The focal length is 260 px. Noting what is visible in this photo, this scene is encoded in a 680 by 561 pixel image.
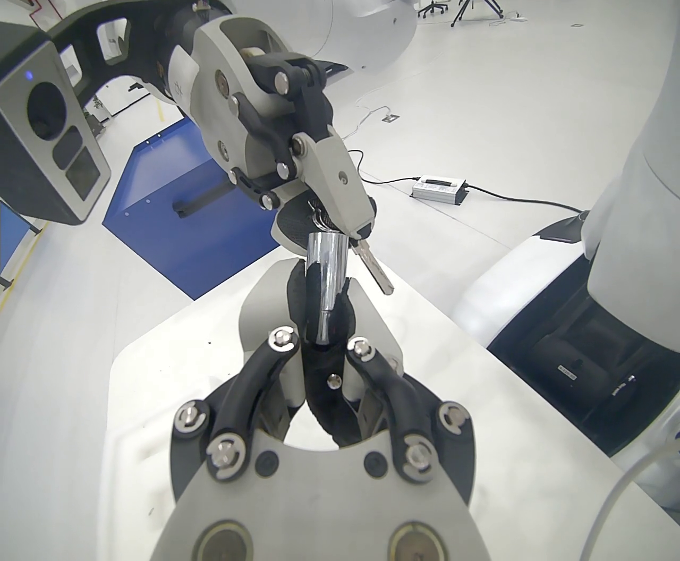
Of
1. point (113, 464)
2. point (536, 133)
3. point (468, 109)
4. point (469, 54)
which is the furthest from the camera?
point (469, 54)

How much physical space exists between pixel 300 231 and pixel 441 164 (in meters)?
1.83

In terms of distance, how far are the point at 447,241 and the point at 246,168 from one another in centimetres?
127.4

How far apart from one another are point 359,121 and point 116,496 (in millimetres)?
2841

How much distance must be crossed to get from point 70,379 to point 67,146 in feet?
6.83

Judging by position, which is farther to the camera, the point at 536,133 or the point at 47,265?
the point at 47,265

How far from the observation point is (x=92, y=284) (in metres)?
2.08

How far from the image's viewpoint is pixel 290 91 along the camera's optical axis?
10.2 centimetres

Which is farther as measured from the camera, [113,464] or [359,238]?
[113,464]

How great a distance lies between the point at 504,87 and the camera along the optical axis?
1968mm

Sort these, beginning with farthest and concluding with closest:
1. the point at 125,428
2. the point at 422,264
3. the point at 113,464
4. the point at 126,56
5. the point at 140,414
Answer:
1. the point at 422,264
2. the point at 140,414
3. the point at 125,428
4. the point at 113,464
5. the point at 126,56

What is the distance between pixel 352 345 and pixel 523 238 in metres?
1.37

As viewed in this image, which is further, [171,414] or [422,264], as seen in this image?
[422,264]

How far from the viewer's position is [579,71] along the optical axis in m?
1.78

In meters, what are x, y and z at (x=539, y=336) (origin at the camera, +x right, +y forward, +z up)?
(0.542, 0.620, -0.129)

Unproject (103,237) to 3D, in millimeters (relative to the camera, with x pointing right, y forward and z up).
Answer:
(-2382, 2616, 507)

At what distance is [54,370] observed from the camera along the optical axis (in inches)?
61.06

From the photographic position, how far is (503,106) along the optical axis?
1802mm

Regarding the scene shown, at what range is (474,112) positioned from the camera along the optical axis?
1.86 metres

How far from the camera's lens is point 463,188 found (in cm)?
135.3

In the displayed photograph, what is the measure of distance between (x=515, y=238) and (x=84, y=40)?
4.634 ft

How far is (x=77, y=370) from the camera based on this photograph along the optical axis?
4.860 feet

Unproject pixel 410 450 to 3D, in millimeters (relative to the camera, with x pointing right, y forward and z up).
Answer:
(20, 58, -39)
